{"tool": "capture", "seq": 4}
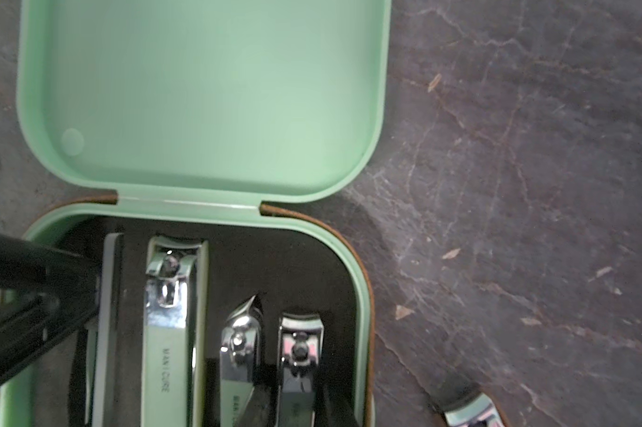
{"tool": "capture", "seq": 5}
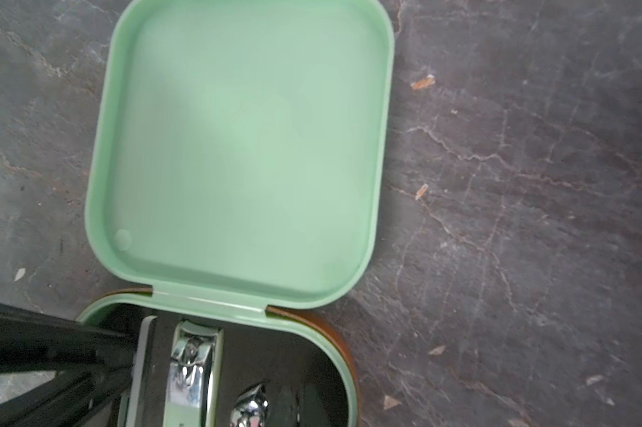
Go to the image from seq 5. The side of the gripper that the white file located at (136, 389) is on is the left.
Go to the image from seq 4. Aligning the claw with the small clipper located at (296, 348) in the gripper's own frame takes 0.1 cm left and 1.5 cm up.
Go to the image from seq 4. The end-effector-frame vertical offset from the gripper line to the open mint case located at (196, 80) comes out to 8.3 cm up.
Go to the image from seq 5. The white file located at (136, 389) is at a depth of 12.1 cm.
